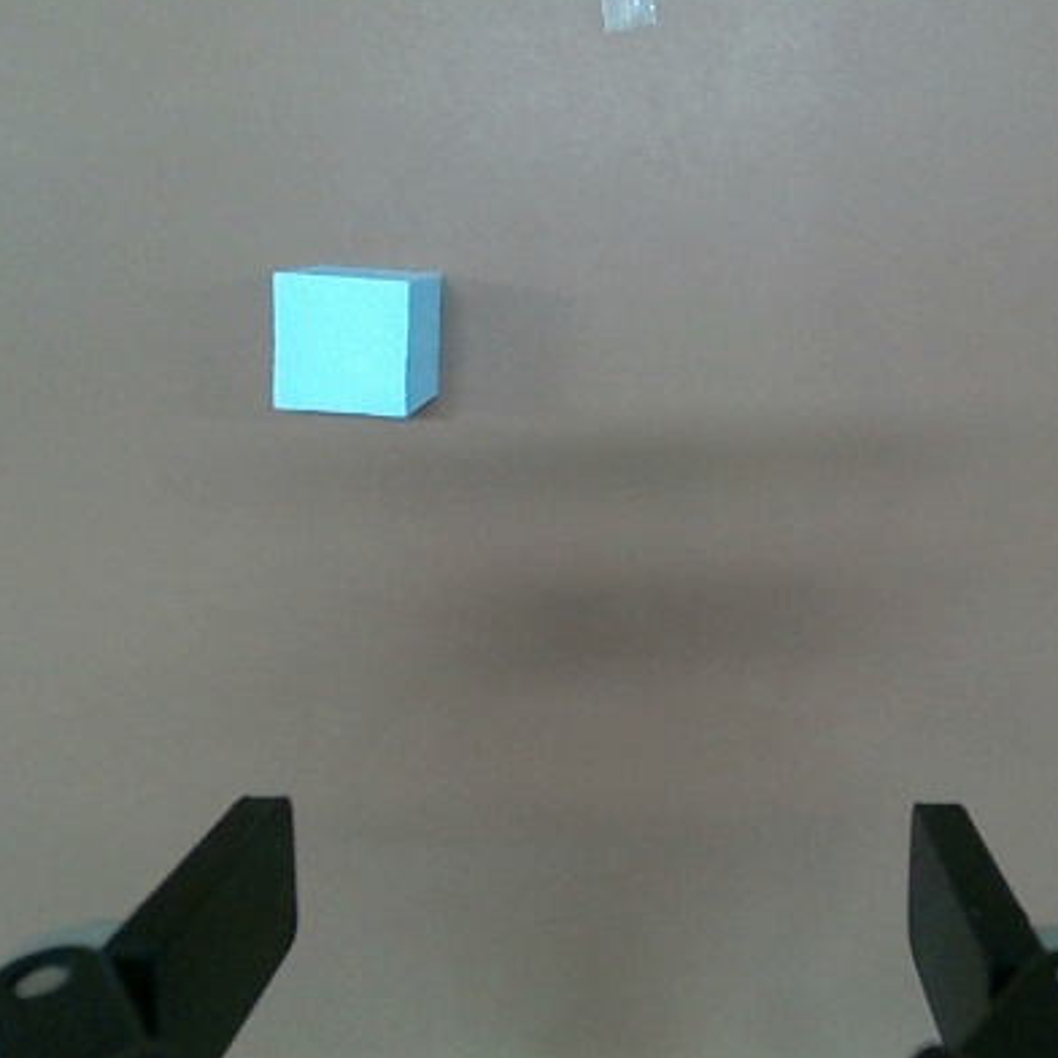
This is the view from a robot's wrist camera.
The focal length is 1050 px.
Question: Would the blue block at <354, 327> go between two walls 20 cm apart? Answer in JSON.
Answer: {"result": true}

